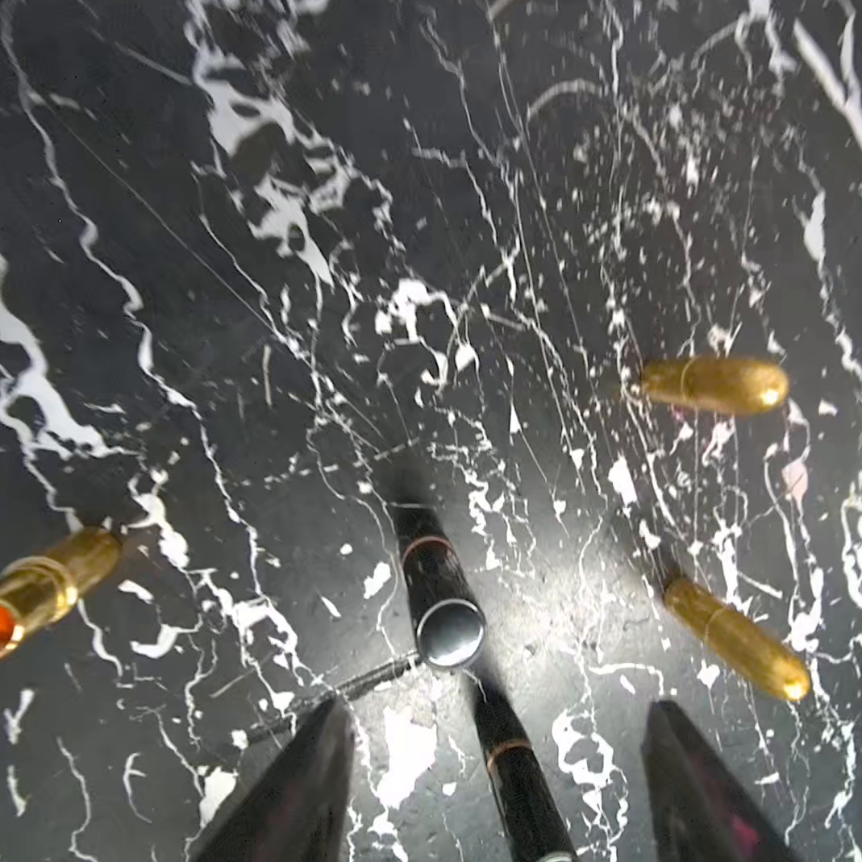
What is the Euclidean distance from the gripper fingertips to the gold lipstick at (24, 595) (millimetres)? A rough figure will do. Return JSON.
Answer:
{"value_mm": 139}
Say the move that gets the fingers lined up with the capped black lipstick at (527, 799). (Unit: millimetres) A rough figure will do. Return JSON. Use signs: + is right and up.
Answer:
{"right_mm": 8, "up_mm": -102}
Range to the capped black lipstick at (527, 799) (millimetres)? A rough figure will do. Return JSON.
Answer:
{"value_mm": 185}
